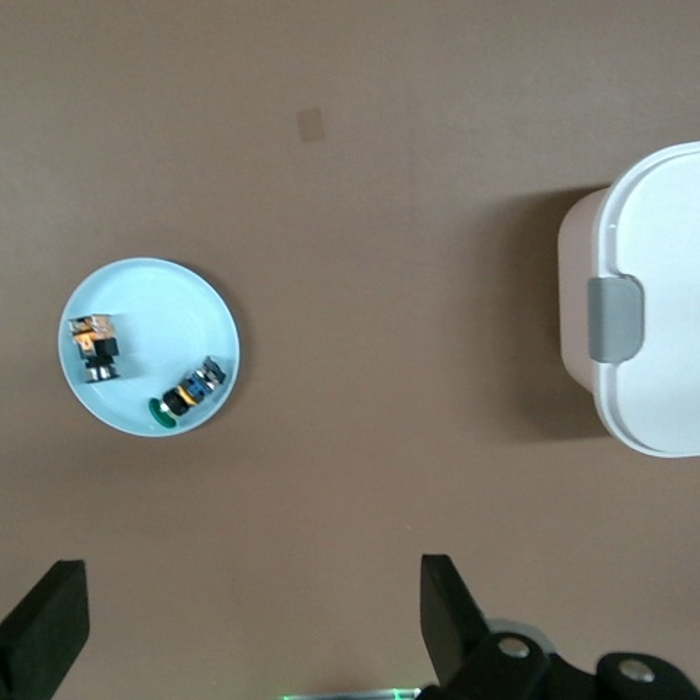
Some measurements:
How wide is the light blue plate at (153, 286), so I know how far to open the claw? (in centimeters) 18.7 cm
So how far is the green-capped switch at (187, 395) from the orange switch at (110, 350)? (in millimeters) 93 mm
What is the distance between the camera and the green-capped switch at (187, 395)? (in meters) 0.555 m
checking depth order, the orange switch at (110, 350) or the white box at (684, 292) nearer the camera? the white box
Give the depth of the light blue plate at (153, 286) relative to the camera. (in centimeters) 57.3 cm
